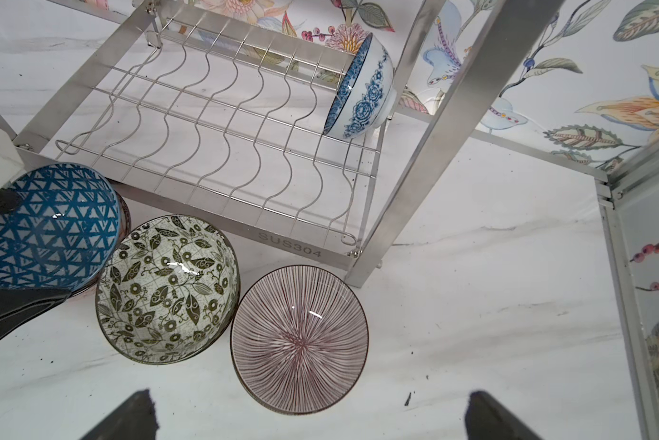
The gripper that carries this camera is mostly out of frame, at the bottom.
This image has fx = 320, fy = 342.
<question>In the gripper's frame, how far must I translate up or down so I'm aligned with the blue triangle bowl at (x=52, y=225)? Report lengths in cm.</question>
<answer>4.8 cm down.</answer>
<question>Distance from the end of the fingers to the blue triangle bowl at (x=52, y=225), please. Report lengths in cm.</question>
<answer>32.2 cm.</answer>
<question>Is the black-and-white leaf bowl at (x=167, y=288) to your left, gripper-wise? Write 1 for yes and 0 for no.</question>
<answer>1</answer>
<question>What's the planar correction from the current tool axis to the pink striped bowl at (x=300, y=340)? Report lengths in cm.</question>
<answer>0.4 cm left; 13.9 cm down.</answer>
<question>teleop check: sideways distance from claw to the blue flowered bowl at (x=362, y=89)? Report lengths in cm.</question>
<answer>6.2 cm right.</answer>
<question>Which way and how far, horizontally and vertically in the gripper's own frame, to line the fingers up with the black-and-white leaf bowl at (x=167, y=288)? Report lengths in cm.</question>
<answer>13.4 cm left; 10.3 cm down.</answer>
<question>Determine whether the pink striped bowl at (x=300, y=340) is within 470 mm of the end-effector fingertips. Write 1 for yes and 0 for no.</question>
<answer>1</answer>
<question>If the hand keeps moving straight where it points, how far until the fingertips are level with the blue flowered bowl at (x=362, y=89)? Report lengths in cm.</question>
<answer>29.8 cm.</answer>
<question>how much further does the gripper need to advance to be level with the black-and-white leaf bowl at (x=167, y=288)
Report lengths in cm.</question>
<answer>19.3 cm.</answer>
